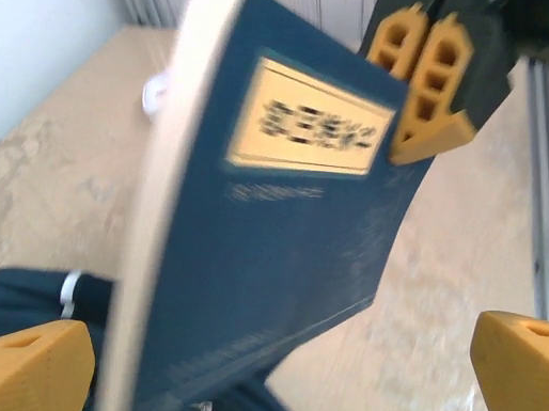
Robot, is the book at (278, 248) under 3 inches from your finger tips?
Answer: yes
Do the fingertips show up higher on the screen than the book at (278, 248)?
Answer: no
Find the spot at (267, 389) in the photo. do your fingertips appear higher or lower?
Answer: higher
